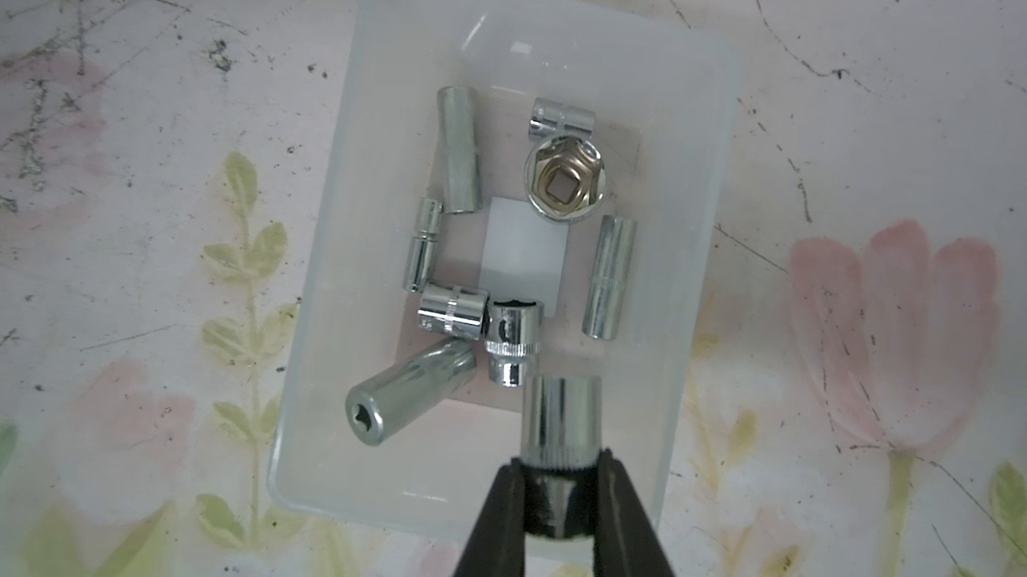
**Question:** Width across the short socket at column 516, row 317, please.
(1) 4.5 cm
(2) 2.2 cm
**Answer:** 2

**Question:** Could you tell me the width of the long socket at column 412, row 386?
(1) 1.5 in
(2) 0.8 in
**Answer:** 2

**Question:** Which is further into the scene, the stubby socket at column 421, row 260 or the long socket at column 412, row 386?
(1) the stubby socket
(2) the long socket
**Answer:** 1

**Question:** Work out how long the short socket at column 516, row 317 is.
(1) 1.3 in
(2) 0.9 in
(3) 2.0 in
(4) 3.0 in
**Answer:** 1

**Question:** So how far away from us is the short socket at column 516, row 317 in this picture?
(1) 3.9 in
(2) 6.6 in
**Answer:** 2

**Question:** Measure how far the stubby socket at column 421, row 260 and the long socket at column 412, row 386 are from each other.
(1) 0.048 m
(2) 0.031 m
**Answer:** 1

